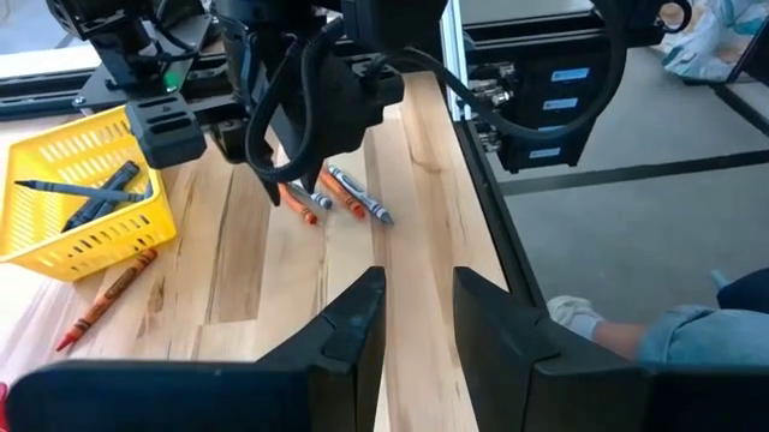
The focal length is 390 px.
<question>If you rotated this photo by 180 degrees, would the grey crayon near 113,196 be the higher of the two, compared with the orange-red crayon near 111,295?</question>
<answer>no</answer>
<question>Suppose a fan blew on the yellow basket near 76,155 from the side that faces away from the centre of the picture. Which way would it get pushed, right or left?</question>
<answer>right</answer>
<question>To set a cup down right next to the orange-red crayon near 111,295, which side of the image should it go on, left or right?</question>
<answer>left</answer>
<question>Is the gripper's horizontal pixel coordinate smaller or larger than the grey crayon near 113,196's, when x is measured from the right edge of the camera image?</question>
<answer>smaller</answer>
